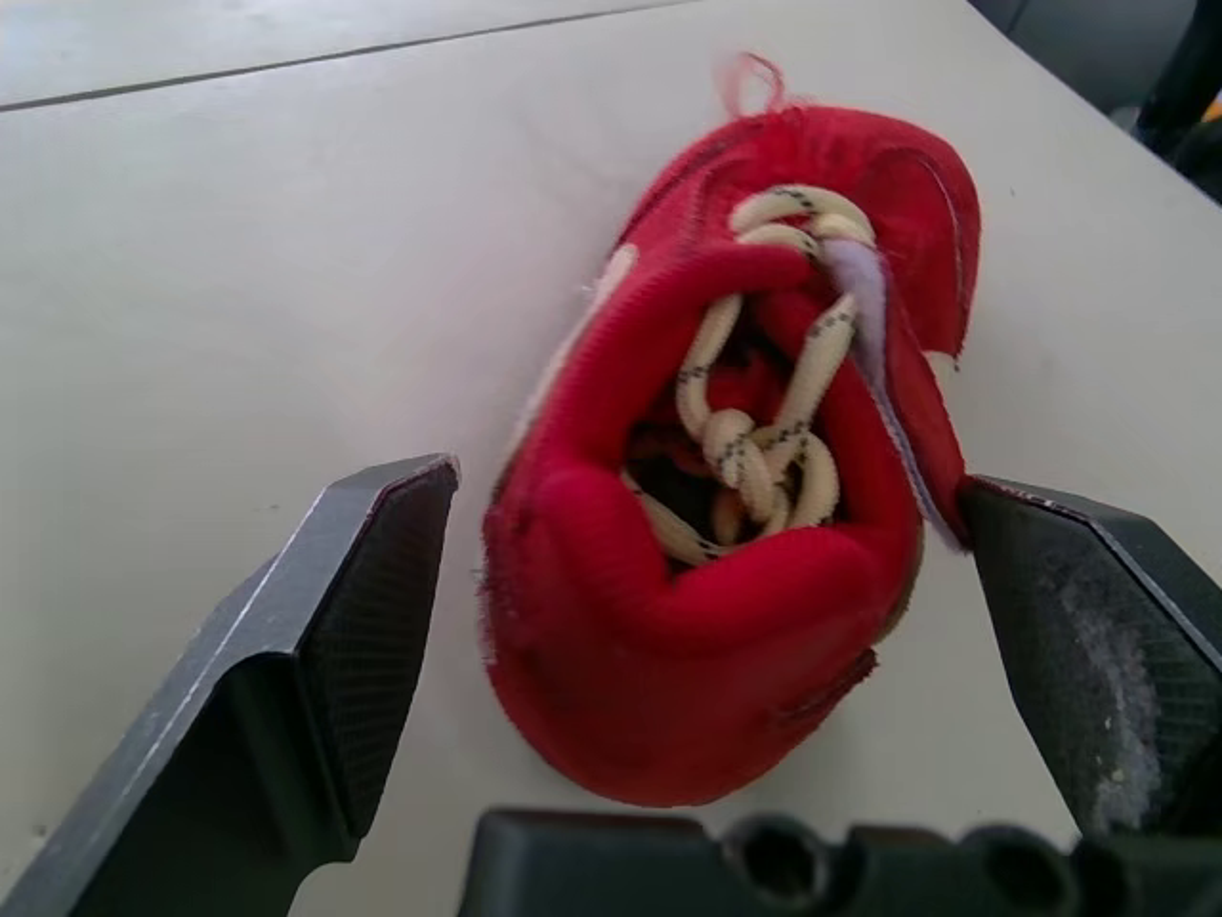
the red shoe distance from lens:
7.9cm
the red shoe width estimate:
5.4cm
